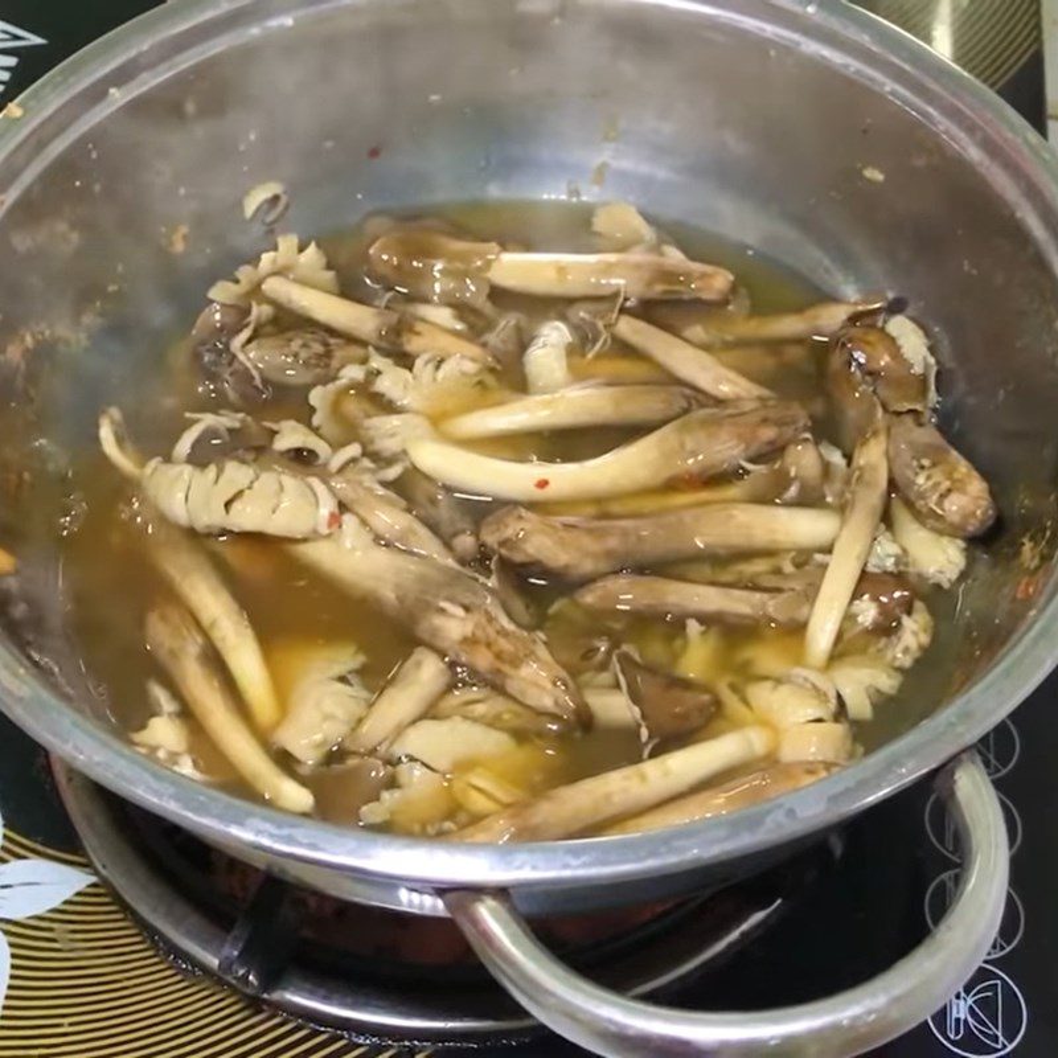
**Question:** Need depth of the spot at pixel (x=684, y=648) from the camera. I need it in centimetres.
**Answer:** 46.8 centimeters or so.

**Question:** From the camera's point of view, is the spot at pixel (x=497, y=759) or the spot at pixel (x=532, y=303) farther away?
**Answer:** The spot at pixel (x=532, y=303) is further away.

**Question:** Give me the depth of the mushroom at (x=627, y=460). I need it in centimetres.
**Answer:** 49.2 centimeters.

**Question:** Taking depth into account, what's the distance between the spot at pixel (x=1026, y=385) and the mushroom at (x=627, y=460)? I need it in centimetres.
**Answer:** Somewhere around 9.6 centimeters.

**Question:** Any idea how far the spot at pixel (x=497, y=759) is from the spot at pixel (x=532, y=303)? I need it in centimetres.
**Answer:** My estimate is 14.3 centimeters.

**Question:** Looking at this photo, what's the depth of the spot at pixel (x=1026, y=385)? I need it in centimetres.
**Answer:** Roughly 49.5 centimeters from the viewpoint.

